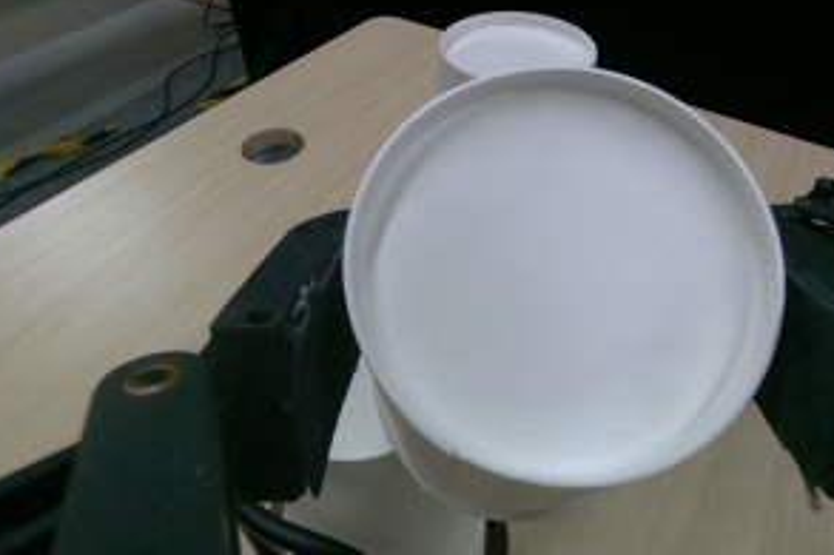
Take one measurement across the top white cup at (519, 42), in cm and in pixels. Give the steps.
True size ~ 5.4 cm
Edges: (442, 55), (586, 31)
Size in the image = sqrt((586 - 442)**2 + (55 - 31)**2) = 146 px
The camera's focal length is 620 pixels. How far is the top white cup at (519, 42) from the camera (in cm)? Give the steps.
Distance = focal length * true size / size in the image = 620 * 5.4 / 146 = 22.9 cm
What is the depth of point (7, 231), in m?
0.41
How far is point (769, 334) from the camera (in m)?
0.07
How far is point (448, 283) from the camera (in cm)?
8.2
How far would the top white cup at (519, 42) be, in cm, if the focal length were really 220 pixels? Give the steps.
Distance = focal length * true size / size in the image = 220 * 5.4 / 146 = 8.1 cm
